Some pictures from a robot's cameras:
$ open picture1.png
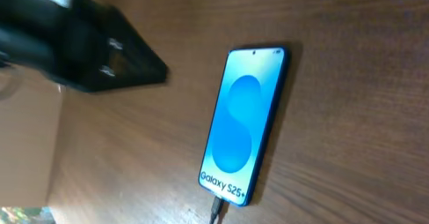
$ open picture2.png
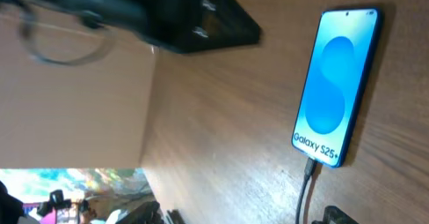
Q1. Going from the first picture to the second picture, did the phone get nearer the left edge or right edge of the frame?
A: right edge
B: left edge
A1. A: right edge

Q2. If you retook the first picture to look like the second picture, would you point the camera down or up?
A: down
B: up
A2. A: down

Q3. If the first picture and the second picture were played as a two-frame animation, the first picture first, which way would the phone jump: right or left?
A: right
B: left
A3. A: right

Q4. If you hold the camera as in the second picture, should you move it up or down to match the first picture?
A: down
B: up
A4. B: up

